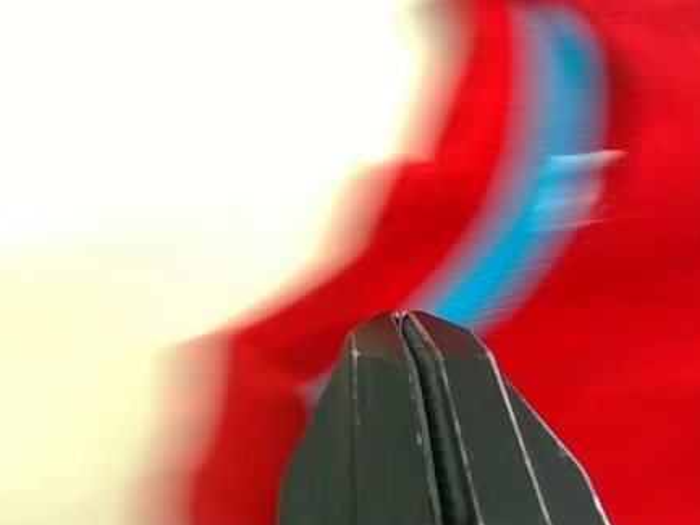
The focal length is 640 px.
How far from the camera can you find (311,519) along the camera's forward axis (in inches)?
2.27

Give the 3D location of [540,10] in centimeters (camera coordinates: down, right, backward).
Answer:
(-5.9, 4.5, -15.1)

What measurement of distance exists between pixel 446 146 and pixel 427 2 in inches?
1.68

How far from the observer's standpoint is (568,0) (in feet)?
0.503

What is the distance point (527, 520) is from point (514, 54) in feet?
0.381

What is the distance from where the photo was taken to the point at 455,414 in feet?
0.216

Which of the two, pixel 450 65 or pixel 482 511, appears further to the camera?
pixel 450 65

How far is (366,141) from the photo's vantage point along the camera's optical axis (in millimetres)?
132

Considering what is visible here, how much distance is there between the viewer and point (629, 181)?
5.22 inches

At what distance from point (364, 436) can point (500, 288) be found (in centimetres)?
6.4

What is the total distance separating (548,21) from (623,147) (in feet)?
0.120

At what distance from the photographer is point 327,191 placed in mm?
126

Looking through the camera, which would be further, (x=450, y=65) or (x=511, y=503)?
(x=450, y=65)

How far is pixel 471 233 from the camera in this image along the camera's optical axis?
0.410 feet

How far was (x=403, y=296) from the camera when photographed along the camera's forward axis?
116 millimetres

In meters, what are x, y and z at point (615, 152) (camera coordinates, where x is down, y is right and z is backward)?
(-0.023, 0.056, -0.136)

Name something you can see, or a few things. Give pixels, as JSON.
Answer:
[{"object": "collar", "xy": [542, 170]}]
